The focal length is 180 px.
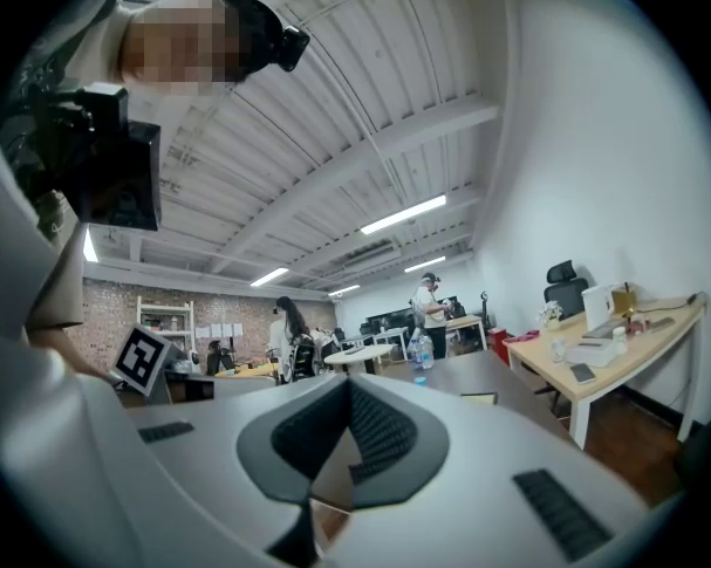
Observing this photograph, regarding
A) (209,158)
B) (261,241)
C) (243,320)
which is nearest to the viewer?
(209,158)

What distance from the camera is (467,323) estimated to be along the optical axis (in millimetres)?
2799

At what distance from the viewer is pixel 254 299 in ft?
14.824

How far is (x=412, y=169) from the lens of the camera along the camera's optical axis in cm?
221.8

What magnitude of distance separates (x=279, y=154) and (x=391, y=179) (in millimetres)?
1291

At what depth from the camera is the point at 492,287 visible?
3.809 metres

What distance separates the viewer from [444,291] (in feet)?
15.650

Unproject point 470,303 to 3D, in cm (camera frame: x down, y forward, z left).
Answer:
(56.0, 447.1, -320.8)

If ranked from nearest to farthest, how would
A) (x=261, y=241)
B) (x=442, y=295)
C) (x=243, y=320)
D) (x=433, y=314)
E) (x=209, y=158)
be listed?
(x=209, y=158), (x=433, y=314), (x=261, y=241), (x=243, y=320), (x=442, y=295)

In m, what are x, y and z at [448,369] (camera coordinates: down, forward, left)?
(0.536, 0.983, -0.580)

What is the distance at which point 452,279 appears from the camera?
4.708 m

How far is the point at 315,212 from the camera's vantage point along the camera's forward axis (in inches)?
109.23

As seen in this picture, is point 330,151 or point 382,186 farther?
point 382,186

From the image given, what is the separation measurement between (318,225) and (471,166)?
110.64 inches

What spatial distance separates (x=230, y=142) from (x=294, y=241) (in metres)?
2.321

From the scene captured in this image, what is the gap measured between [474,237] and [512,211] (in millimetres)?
2156

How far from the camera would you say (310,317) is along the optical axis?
4912 mm

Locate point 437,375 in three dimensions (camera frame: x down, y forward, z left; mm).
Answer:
(544, 940, -489)

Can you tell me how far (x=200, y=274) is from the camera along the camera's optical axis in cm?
295.1

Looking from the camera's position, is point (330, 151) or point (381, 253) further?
point (381, 253)

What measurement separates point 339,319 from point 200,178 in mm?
4516

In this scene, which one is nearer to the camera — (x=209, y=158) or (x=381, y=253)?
(x=209, y=158)

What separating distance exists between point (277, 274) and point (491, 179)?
3999 millimetres
